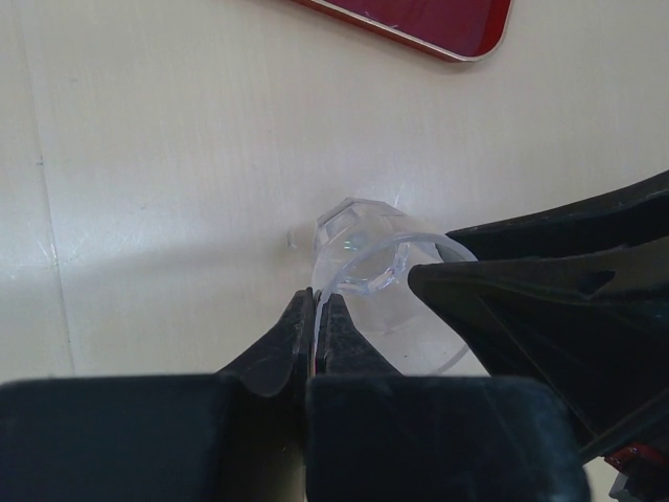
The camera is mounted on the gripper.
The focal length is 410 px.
Between the surface at [346, 198] and the surface at [294, 362], the more distant from the lens is the surface at [346, 198].
The distance from the camera to the surface at [130, 437] is 3 centimetres.
The depth of the surface at [27, 227] is 23 centimetres.
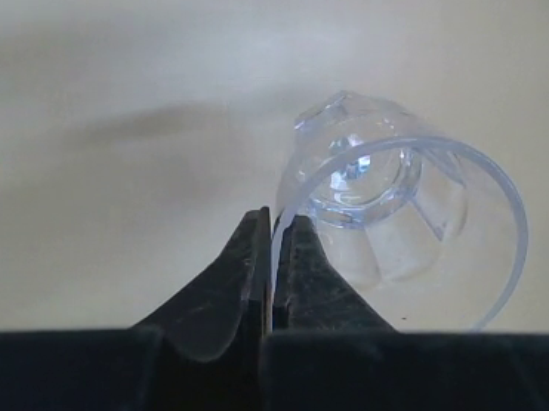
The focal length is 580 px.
Between the surface at [518, 36] and the surface at [163, 116], the more distant from the lens is the surface at [518, 36].
The distance from the camera to the surface at [428, 370] is 3 centimetres.
The depth of the surface at [83, 8] is 23 centimetres.
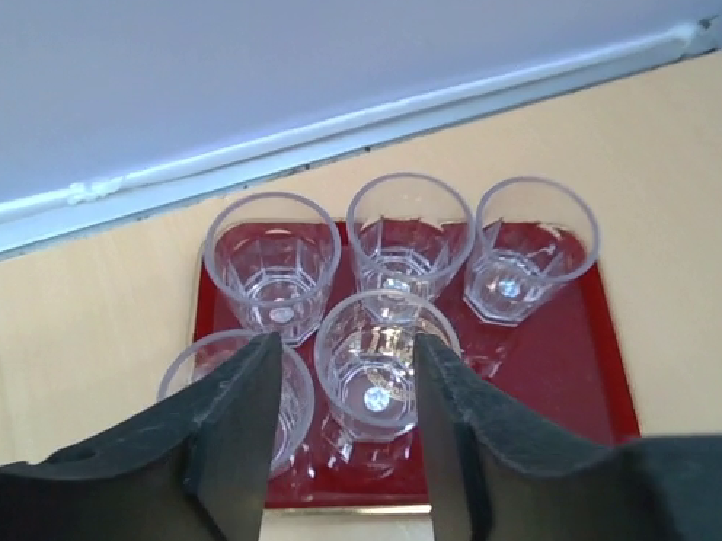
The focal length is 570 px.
Between the surface at [223, 165] and the surface at [67, 415], the more distant from the lens is the surface at [223, 165].
The distance from the camera to the surface at [335, 175] is 39 centimetres.
The depth of the surface at [127, 93] is 33 centimetres.
